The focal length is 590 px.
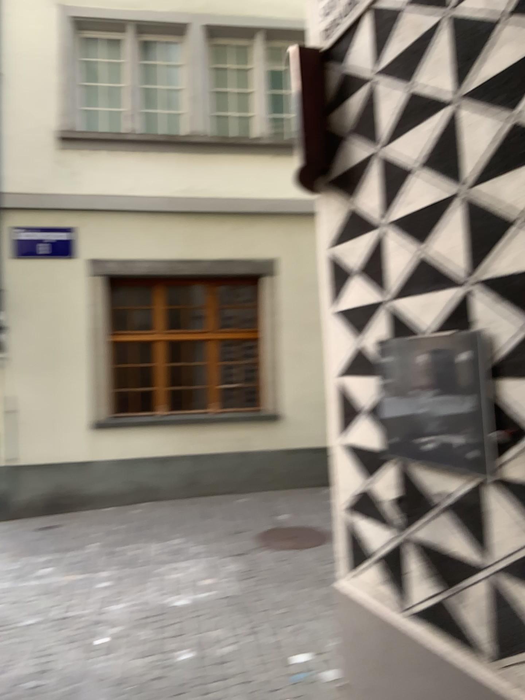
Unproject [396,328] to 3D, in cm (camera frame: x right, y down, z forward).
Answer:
(44, -7, 197)

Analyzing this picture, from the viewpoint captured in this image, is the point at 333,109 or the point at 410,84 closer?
the point at 410,84

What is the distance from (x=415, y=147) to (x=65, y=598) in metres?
4.07

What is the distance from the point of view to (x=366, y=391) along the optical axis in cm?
213

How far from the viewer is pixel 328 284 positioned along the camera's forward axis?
2.35 meters

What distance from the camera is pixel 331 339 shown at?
2.42 meters

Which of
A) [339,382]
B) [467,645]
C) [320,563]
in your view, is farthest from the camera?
[320,563]

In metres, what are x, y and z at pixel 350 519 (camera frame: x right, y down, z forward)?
(0.33, 0.65, 2.24)

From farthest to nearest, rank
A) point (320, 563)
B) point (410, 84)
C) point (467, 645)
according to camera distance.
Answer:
point (320, 563) > point (410, 84) > point (467, 645)

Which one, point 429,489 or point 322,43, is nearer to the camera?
point 429,489

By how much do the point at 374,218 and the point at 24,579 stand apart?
4.35 m

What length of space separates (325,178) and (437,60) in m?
0.72

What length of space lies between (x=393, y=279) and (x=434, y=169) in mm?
377

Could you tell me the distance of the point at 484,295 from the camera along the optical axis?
5.21 feet

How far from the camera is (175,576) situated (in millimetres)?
4762

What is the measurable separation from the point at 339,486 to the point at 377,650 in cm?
58

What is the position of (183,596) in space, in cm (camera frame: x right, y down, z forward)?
(-59, 183, 434)

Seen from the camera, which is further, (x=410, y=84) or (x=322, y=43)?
(x=322, y=43)

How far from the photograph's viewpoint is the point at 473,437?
5.35 ft

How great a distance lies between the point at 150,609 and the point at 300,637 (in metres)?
1.17

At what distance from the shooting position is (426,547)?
183 cm

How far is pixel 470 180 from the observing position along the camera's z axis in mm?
1625

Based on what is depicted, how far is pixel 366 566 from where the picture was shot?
218cm
